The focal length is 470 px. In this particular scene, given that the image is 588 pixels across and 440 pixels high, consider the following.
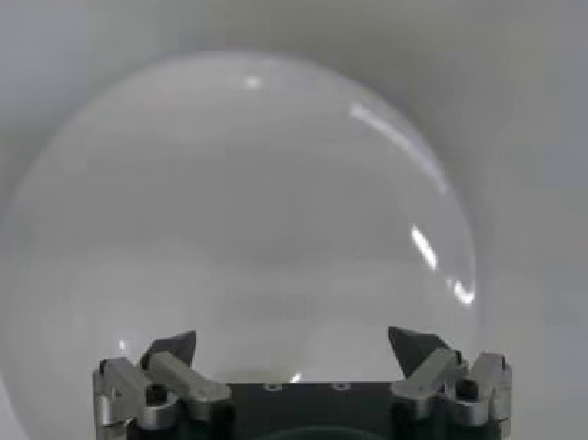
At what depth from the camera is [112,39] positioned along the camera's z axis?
30.5 centimetres

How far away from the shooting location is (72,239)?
0.941 ft

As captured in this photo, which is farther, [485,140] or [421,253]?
[485,140]

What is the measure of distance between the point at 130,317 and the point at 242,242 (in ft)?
0.289

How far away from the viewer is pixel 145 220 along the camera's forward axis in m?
0.301

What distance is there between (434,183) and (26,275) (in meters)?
0.266

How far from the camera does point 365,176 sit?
324 millimetres

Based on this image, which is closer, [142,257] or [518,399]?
[142,257]

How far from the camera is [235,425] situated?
0.144m

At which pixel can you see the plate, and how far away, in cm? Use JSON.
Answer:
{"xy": [242, 203], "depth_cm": 31.4}

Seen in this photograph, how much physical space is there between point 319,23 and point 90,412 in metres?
0.305

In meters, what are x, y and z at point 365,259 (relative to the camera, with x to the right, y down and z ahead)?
(0.050, 0.028, 0.331)

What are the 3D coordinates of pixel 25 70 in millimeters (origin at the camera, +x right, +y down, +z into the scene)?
(-172, -96, 295)

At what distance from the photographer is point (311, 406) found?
0.504 feet

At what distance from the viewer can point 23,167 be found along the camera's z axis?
0.966 ft

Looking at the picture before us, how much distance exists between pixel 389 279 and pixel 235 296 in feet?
0.355

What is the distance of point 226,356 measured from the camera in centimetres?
31.7
